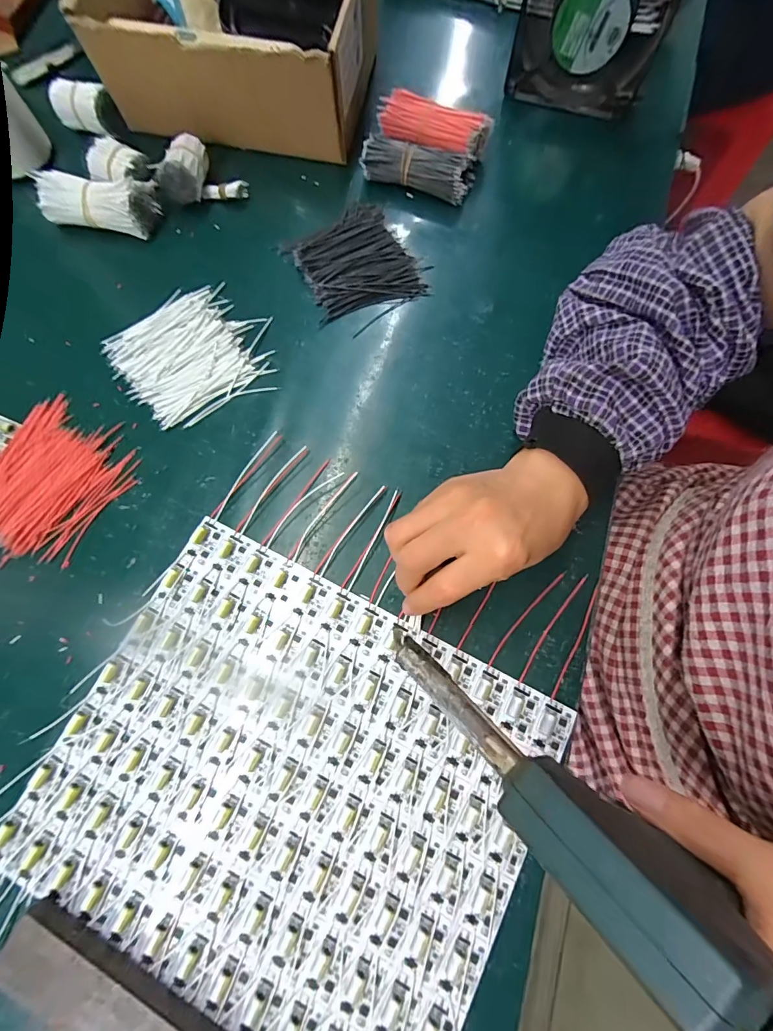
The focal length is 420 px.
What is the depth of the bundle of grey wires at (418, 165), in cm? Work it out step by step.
Edges: (360, 155), (473, 183)
Real size ≈ 10.5 cm
Size in pixels = √((473 − 360)² + (183 − 155)²) = 116 px
Distance from the camera = focal length × real size ÷ size in pixels = 420 × 10.5 ÷ 116 = 38.0 cm
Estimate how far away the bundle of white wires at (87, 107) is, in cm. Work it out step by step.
Edges: (51, 81), (125, 135)
Real size ≈ 8.6 cm
Size in pixels = √((125 − 51)² + (135 − 81)²) = 92 px
Distance from the camera = focal length × real size ÷ size in pixels = 420 × 8.6 ÷ 92 = 39.3 cm
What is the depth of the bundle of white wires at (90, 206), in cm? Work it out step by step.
Edges: (36, 191), (162, 214)
Real size ≈ 11.1 cm
Size in pixels = √((162 − 36)² + (214 − 191)²) = 128 px
Distance from the camera = focal length × real size ÷ size in pixels = 420 × 11.1 ÷ 128 = 36.4 cm
